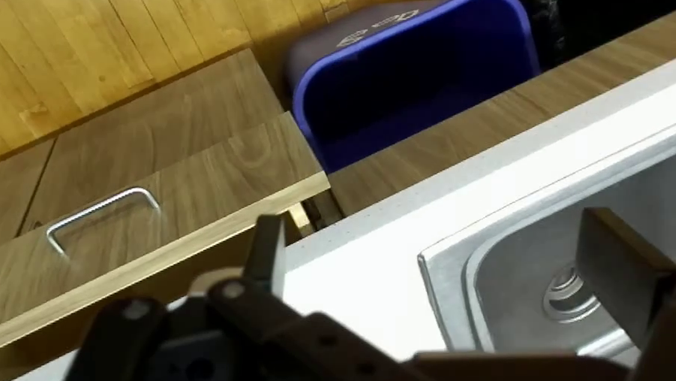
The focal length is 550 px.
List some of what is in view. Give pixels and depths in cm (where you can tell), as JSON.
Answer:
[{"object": "blue plastic bin", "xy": [406, 28]}, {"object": "silver bar handle", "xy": [100, 206], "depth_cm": 54.4}, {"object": "white countertop", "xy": [361, 275], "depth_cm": 51.7}, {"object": "double-bowl stainless-steel sink", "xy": [447, 275], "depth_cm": 55.1}]

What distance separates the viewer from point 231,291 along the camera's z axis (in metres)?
0.115

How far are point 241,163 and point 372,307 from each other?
192 millimetres

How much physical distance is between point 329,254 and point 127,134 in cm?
55.4

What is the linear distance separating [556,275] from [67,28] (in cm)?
102.0

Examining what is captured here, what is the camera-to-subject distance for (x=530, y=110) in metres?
0.625

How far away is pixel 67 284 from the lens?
0.482 meters

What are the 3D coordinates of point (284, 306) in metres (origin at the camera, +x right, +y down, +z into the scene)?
(-0.011, 0.023, 0.110)

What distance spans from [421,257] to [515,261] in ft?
0.443

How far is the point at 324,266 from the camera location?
498mm

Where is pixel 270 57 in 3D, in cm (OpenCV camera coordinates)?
(-15.6, -30.7, 126.0)

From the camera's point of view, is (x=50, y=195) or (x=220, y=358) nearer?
(x=220, y=358)

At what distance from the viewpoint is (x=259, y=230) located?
0.142 metres

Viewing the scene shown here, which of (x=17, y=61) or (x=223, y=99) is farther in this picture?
(x=17, y=61)

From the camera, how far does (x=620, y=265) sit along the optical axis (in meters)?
0.140

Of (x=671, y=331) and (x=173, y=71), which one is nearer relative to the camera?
(x=671, y=331)

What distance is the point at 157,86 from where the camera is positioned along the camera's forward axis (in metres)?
1.213

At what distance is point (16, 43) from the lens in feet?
3.587
